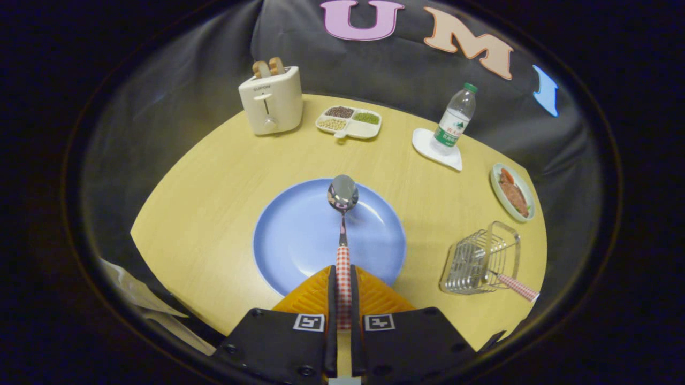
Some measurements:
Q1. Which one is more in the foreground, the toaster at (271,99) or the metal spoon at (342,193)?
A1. metal spoon

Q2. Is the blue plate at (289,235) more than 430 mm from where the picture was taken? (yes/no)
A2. no

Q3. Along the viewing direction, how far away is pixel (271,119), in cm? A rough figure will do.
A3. 35

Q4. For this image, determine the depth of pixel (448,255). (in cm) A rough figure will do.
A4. 25

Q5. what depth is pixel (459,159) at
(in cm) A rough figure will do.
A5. 38

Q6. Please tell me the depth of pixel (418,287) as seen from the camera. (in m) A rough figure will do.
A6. 0.22

